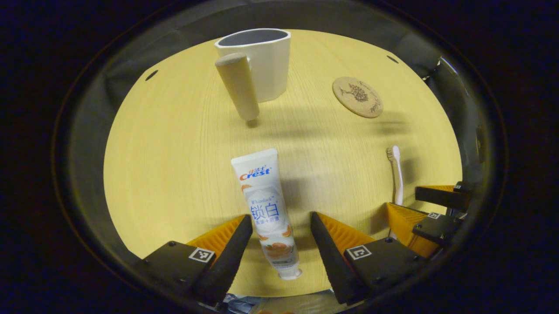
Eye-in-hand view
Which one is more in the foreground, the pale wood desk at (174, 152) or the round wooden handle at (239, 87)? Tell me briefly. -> Should be the round wooden handle.
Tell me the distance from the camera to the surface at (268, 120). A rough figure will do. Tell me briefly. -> The depth is 7 inches.
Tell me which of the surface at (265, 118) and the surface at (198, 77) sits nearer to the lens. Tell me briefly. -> Going with the surface at (265, 118).
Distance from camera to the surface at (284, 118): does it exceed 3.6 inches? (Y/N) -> Y
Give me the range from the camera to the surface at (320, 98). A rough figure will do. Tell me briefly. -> I'd estimate 7 inches.
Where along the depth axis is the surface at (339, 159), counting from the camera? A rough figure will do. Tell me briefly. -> Approximately 6 inches.
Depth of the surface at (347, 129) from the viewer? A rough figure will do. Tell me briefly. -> Somewhere near 7 inches.
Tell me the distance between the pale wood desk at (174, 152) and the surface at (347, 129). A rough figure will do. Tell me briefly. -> ~10 inches
